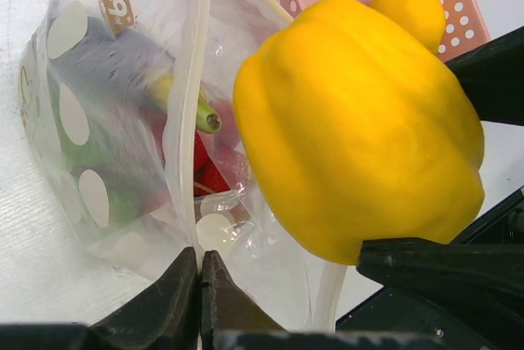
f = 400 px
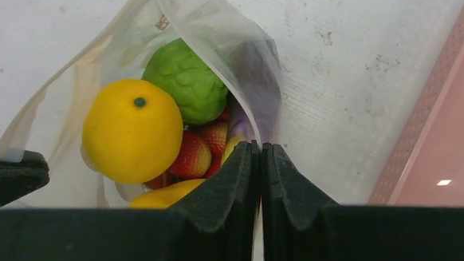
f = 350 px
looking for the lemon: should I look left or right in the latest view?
left

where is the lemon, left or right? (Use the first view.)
right

